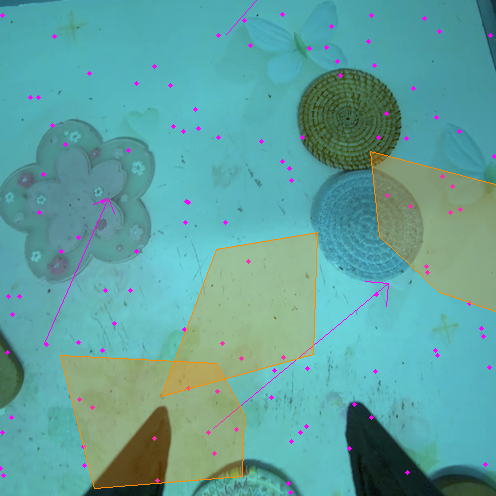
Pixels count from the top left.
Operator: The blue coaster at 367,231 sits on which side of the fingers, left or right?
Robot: right
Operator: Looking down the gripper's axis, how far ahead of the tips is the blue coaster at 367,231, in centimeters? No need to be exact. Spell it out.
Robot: twenty centimetres
